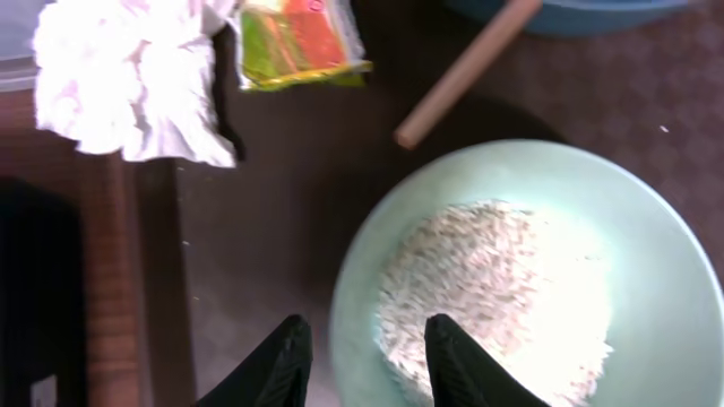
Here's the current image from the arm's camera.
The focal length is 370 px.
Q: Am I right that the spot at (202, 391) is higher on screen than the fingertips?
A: no
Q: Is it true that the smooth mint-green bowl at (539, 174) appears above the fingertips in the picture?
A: yes
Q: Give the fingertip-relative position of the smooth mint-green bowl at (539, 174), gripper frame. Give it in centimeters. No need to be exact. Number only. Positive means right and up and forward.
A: 6, 2, 5
